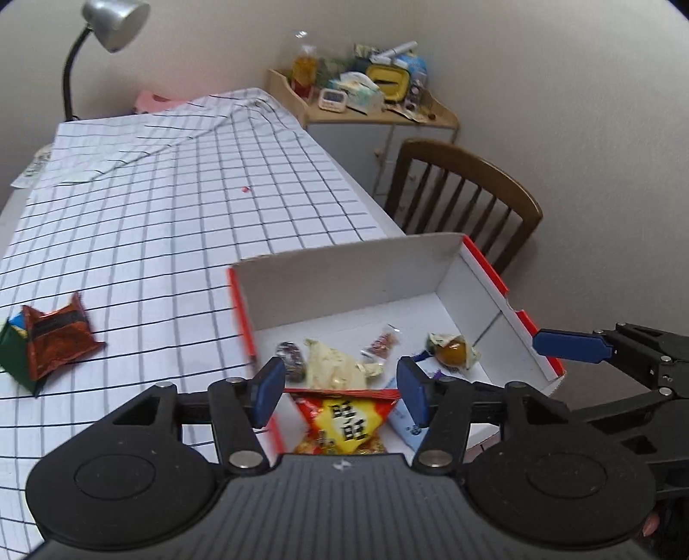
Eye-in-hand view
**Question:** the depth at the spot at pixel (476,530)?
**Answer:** 3.9 centimeters.

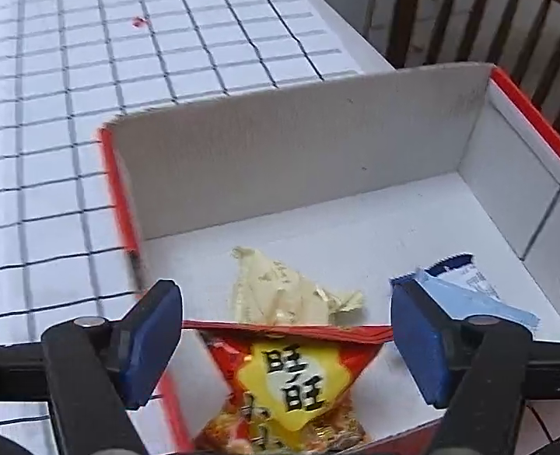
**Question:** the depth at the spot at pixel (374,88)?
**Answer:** 37.6 centimeters.

